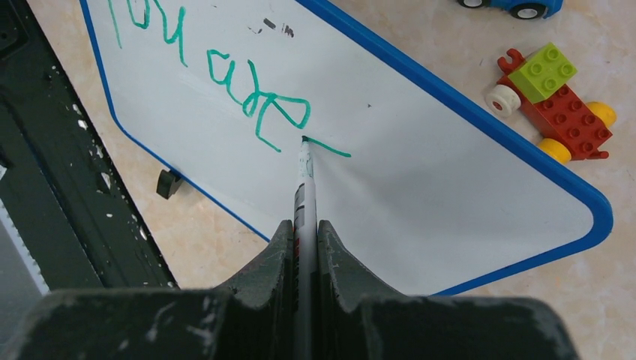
- camera range to the spot at pixel <259, 102>: 179 mm
- the spot at pixel <41, 205> range from camera: 326 mm
- the spot at pixel <259, 102> to the spot at pixel <39, 154> straight line: 293 mm
- the spot at pixel <12, 141> distance to camera: 325 mm
- the spot at pixel <39, 154> z-depth: 327 mm
- farther one between the spot at pixel <212, 202> and the spot at pixel <268, 110>: the spot at pixel <212, 202>
- lens-to-spot at pixel <58, 103> distance: 324 mm
